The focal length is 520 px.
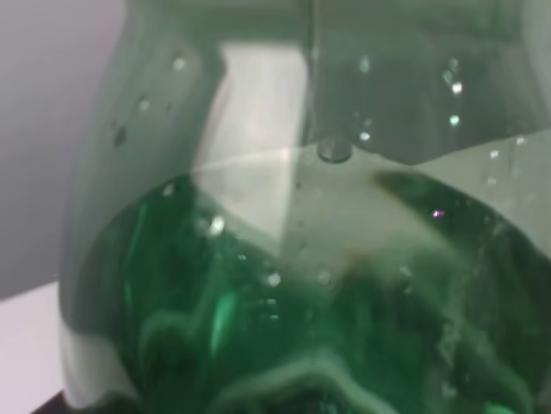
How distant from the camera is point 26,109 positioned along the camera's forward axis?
14.32 inches

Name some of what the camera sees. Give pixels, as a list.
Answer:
- bottle [310,259]
